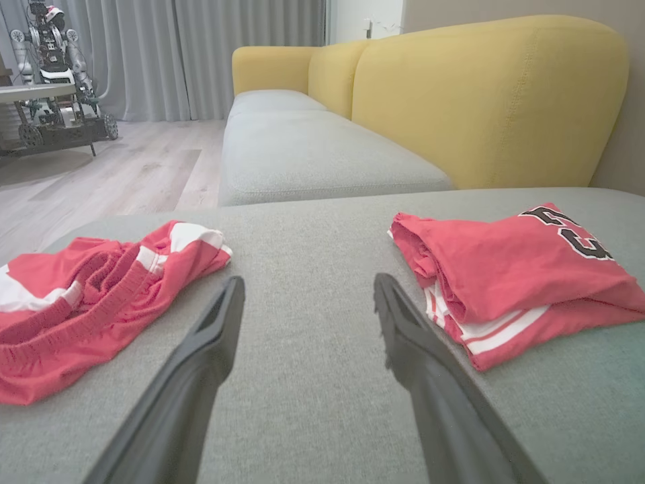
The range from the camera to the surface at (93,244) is 34.8 cm.
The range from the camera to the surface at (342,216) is 47.8 cm.
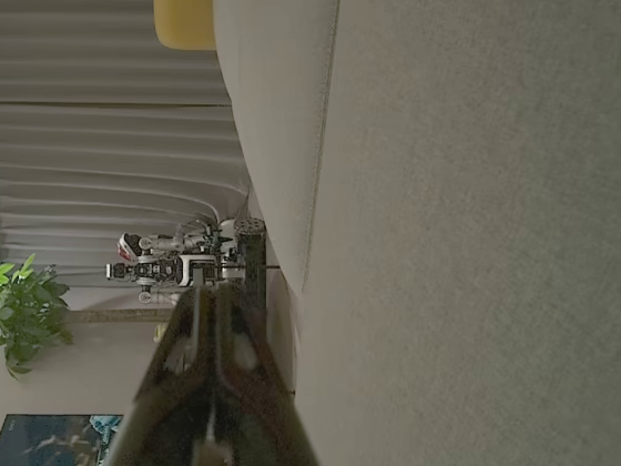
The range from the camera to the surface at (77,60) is 371.5 cm.
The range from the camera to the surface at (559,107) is 19.7 cm.
